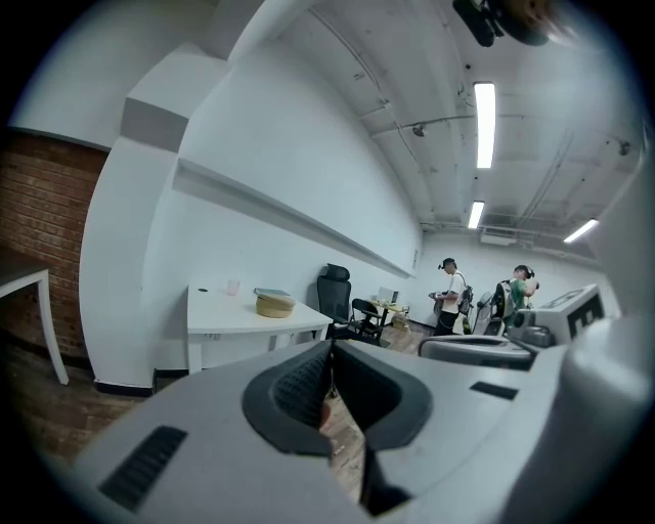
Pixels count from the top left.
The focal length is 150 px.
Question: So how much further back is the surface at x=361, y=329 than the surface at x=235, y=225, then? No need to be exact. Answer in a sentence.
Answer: Seen from the camera, the surface at x=361, y=329 lies further off than the surface at x=235, y=225 by about 65 centimeters.

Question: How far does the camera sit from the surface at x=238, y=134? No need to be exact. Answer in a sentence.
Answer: The camera is separated from the surface at x=238, y=134 by 76 centimeters.

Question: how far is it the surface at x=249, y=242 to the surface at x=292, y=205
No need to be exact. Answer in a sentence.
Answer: A straight line from the surface at x=249, y=242 to the surface at x=292, y=205 would be 44 centimeters long.

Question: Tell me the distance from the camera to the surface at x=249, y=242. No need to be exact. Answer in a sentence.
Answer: The distance from the camera to the surface at x=249, y=242 is 110 centimeters.

